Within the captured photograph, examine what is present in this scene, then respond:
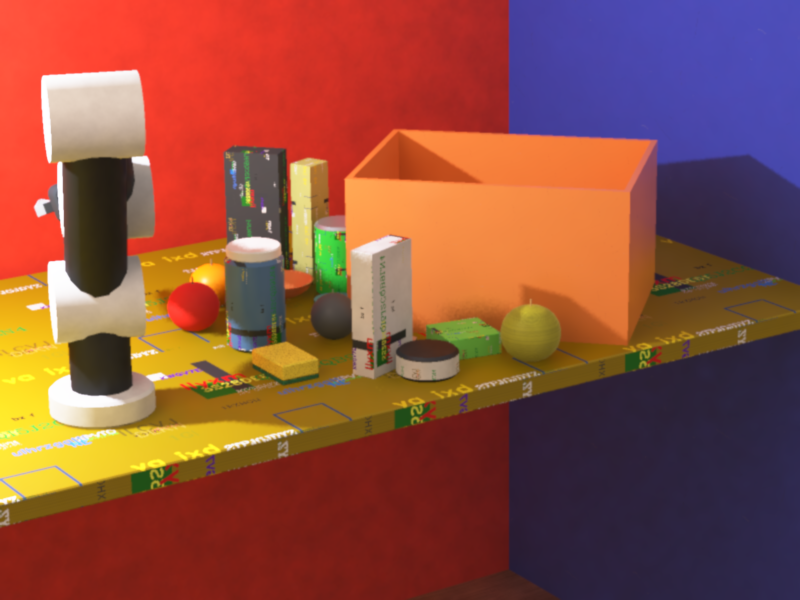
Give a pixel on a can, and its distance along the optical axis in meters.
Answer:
[427,360], 3.051 meters

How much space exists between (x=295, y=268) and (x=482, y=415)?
758 millimetres

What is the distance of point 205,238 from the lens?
3729 mm

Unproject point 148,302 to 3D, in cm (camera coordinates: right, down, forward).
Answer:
(-37.2, 0.4, 341.4)

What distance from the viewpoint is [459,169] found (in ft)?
11.43

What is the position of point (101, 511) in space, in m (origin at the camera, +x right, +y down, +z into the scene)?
(-0.485, 0.344, 3.749)

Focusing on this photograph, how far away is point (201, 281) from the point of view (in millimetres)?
3358

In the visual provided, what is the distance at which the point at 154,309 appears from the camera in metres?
3.38

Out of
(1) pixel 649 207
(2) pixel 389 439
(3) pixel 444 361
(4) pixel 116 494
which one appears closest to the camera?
(4) pixel 116 494

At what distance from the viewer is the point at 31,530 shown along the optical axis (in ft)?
12.09

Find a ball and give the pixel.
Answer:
(332, 316)

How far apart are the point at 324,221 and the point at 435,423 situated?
77.0 cm

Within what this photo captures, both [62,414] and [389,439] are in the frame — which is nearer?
[62,414]

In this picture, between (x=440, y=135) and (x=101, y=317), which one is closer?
(x=101, y=317)

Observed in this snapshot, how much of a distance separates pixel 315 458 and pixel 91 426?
3.554 ft

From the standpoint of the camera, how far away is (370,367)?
3077 millimetres

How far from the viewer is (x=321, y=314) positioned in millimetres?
3205

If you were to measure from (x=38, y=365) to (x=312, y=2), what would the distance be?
34.86 inches

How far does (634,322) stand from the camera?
326.1 cm
